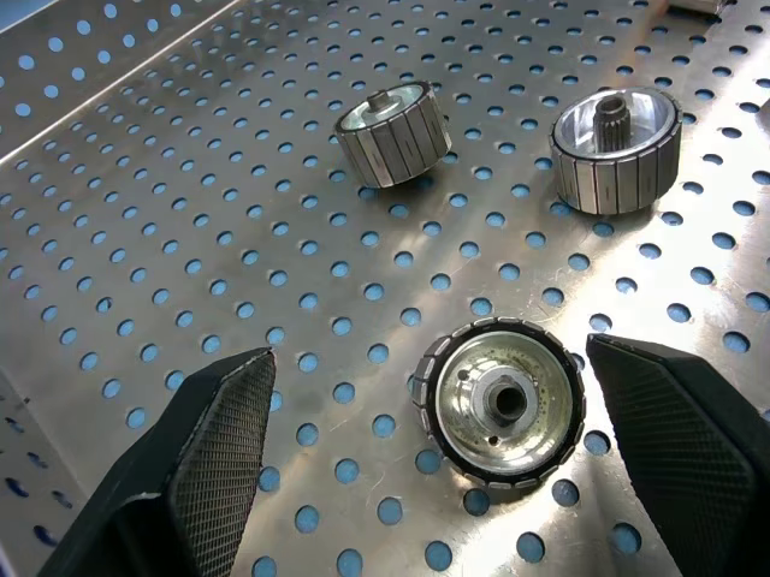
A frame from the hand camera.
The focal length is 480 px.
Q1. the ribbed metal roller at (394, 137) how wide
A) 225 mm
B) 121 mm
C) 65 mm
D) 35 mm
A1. D

